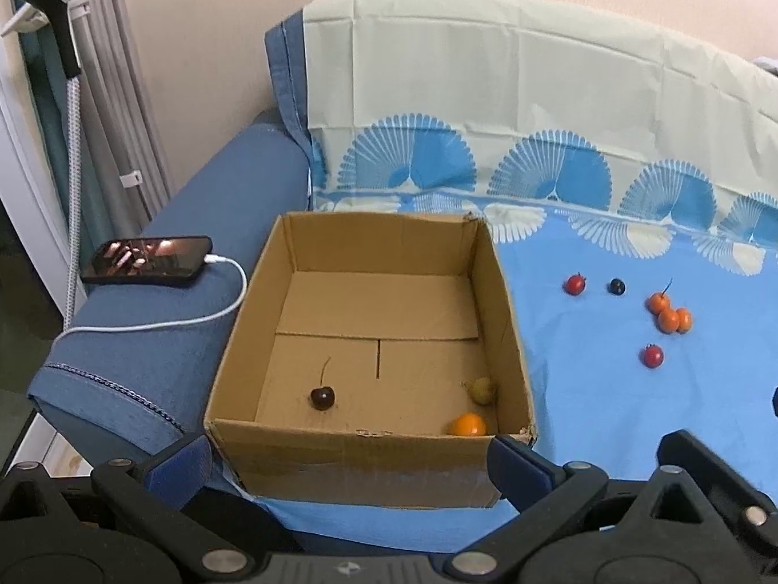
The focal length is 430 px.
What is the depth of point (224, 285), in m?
0.442
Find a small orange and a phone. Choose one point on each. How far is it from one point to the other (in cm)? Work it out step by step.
Small orange: at (470, 423), depth ≈ 39.5 cm
Phone: at (162, 261), depth ≈ 43.3 cm
Gap across the image ≈ 36.5 cm
Depth gap = 43.3 - 39.5 = 3.8 cm
Distance = sqrt(gap across the image^2 + depth gap^2) = sqrt(36.5^2 + 3.8^2) = 36.7 cm
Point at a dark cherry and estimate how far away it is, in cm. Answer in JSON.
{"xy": [323, 395], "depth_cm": 44.9}
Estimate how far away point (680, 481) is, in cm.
7.3
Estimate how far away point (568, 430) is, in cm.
44.0
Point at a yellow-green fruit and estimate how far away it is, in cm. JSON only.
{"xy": [482, 390], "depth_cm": 44.1}
